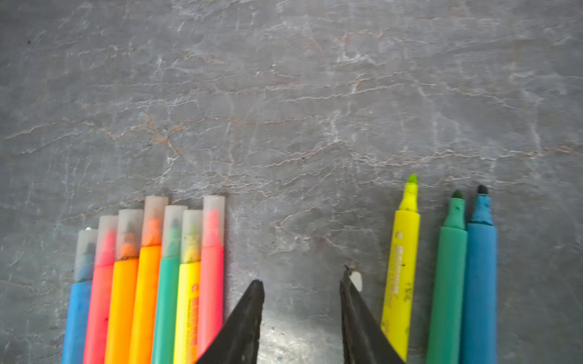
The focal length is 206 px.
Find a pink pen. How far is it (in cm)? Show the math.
Location: (211, 284)
Edge pixels: (200, 276), (223, 277)
Size in the image = √((223 - 200)² + (277 - 276)²) = 23 px
True size ≈ 1.5 cm
Distance = focal length × true size / size in the image = 206 × 1.5 / 23 = 13.4 cm
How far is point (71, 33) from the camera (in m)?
0.23
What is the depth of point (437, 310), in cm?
12.3
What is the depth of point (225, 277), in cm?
15.2
